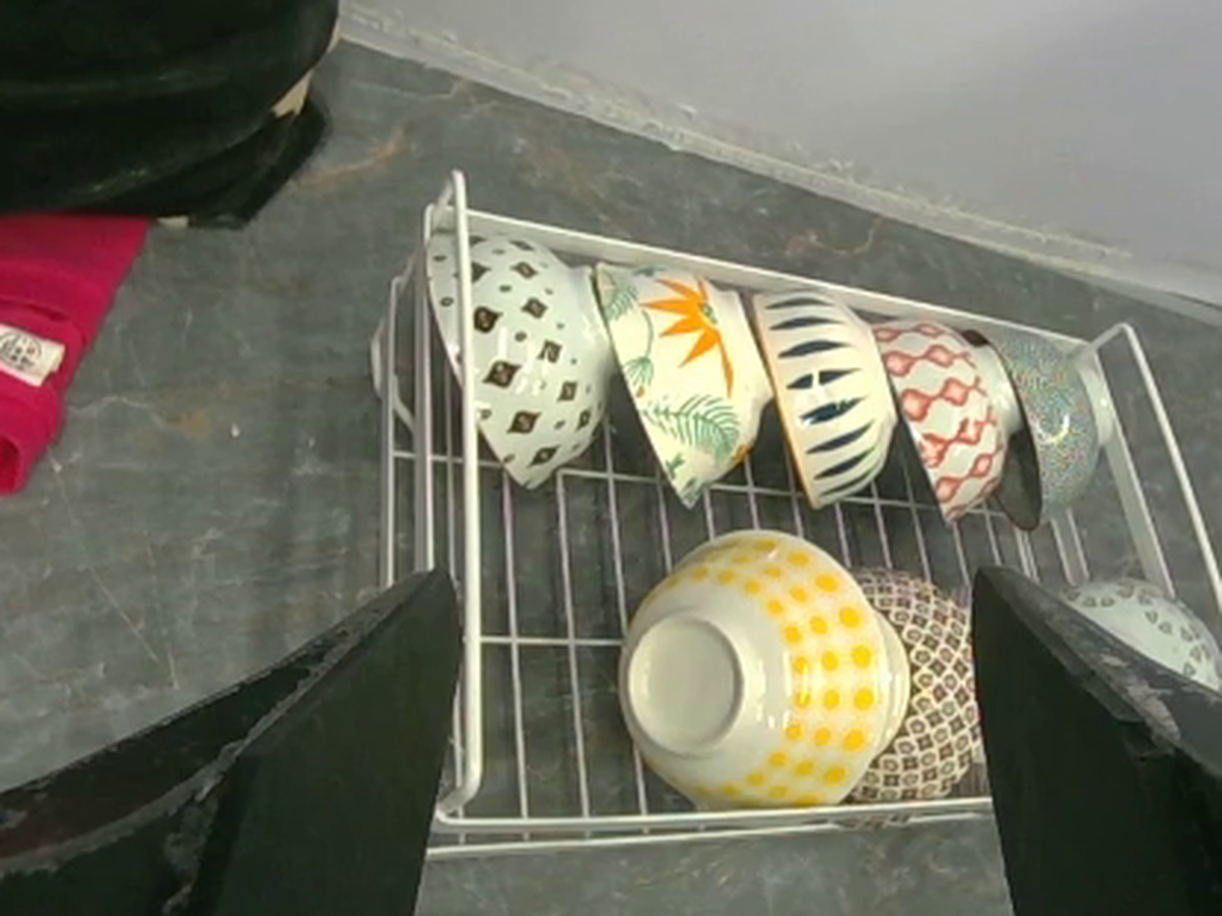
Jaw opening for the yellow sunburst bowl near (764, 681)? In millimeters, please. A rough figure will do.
108
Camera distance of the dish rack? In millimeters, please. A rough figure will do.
565
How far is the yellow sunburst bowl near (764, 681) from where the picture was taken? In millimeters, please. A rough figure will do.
426
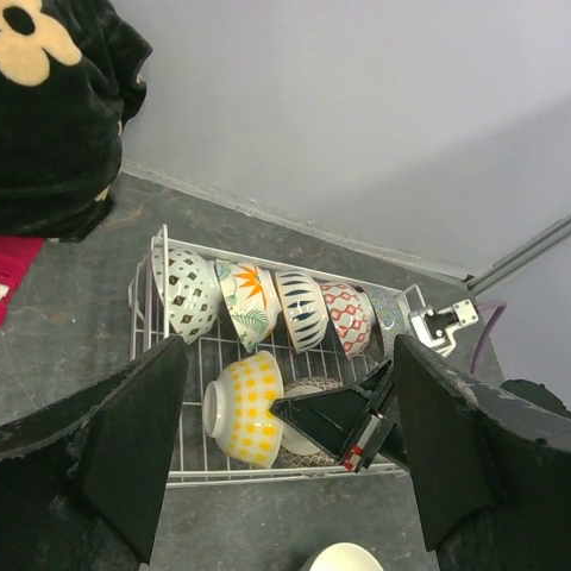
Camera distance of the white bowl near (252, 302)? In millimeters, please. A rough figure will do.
525
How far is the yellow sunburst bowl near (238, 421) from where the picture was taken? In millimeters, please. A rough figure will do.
432
